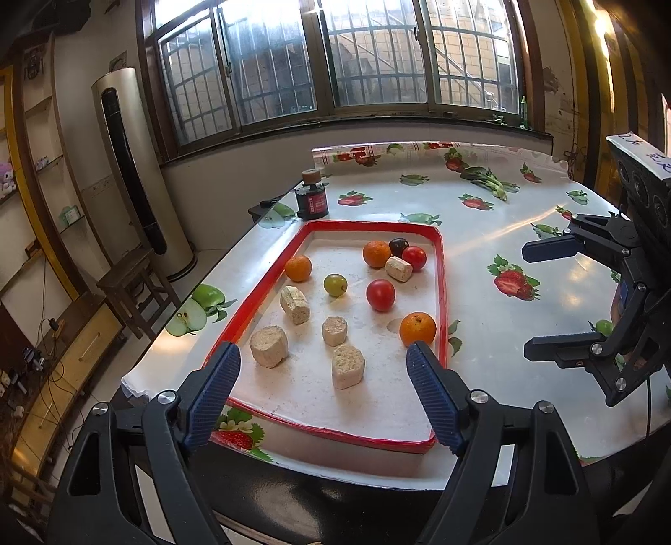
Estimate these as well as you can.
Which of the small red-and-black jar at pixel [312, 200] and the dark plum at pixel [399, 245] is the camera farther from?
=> the small red-and-black jar
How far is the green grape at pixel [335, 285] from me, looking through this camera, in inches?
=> approximately 11.6 inches
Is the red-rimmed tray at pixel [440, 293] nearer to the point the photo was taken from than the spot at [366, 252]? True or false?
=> true
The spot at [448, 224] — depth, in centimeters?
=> approximately 40.4 centimeters
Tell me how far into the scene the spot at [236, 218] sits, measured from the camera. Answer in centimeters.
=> approximately 185.8 centimeters
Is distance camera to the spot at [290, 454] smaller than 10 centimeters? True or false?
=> false
